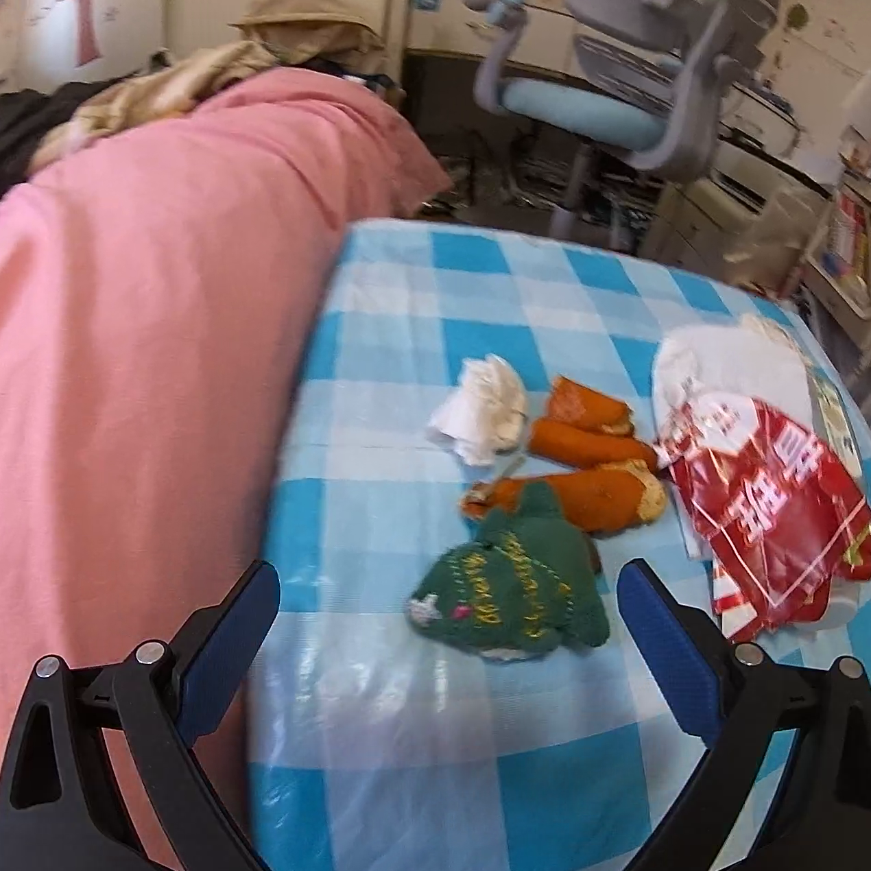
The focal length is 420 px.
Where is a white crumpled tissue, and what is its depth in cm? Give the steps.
Pixel: (483, 412)
Edge pixels: (452, 392), (522, 433)
Size in the image = √((522 - 452)² + (433 - 392)²) = 81 px
True size ≈ 3.6 cm
Distance = focal length × true size / size in the image = 420 × 3.6 / 81 = 18.7 cm
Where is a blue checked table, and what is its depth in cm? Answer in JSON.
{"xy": [518, 789], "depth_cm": 10.4}
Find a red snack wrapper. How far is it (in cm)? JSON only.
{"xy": [771, 508], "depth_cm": 15.0}
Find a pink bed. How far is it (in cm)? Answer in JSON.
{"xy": [92, 357], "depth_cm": 12.6}
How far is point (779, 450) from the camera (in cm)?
15.4
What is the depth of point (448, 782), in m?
0.10
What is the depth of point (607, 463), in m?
0.18
